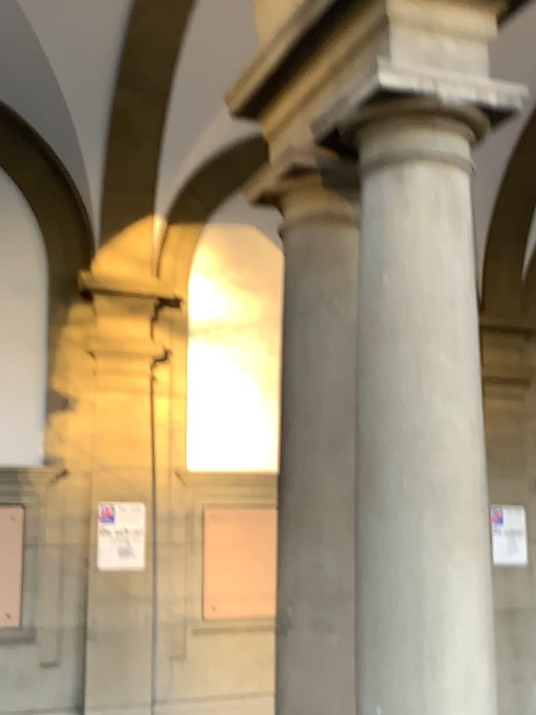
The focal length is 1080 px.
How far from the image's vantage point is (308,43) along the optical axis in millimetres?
3728

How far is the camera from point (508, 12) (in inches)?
133

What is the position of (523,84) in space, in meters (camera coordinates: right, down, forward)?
(0.81, -0.86, 3.40)

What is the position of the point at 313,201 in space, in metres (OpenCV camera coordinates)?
(0.17, -0.55, 3.87)

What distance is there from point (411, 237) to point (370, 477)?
723 millimetres

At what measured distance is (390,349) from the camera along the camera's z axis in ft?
10.3

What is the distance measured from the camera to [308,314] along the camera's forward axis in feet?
12.5

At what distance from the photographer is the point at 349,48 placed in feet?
11.2

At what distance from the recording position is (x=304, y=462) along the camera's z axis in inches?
147

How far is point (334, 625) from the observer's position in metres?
3.55

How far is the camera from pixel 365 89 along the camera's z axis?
3.27 metres

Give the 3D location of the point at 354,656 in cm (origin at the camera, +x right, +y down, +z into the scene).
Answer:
(27, 92, 330)

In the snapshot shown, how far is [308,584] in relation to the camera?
363 centimetres
